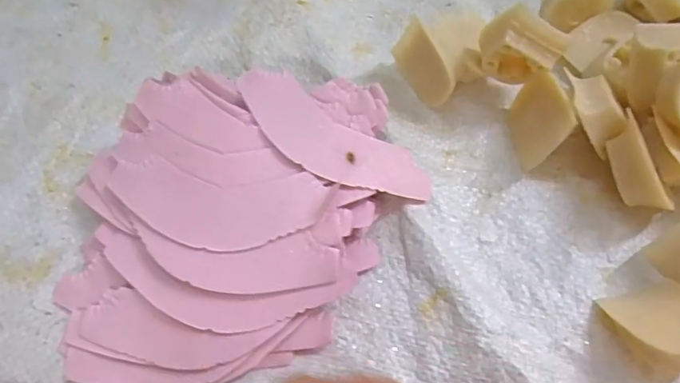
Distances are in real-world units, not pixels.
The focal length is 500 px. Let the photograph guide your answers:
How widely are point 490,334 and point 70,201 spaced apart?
8.76 inches

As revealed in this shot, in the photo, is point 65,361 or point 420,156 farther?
point 420,156

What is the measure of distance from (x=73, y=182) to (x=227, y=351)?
131 millimetres

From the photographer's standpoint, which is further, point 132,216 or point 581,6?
point 581,6

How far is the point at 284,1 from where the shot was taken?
1.046 ft

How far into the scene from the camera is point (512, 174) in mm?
267

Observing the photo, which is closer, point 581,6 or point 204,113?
point 204,113

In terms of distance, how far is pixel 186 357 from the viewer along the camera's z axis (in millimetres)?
221

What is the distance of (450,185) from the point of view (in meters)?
0.27

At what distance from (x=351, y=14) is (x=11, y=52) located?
215 millimetres

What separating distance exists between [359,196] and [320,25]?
128mm

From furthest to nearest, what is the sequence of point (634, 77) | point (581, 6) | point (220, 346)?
1. point (581, 6)
2. point (634, 77)
3. point (220, 346)

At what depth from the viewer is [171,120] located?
0.25 metres

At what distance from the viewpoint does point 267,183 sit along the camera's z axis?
0.24 m

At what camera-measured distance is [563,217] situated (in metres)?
0.26

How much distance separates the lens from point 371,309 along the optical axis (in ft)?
0.78

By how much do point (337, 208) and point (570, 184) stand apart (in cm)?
12.6

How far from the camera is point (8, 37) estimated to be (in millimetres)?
323

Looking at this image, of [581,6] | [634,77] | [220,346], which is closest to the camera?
[220,346]

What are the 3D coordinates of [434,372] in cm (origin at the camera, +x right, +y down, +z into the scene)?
(4.2, 8.1, 22.5)

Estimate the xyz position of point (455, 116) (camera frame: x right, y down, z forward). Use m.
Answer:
(0.066, -0.043, 0.289)

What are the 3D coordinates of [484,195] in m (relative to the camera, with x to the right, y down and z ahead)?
(0.076, 0.002, 0.264)

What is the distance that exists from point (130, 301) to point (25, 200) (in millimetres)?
91
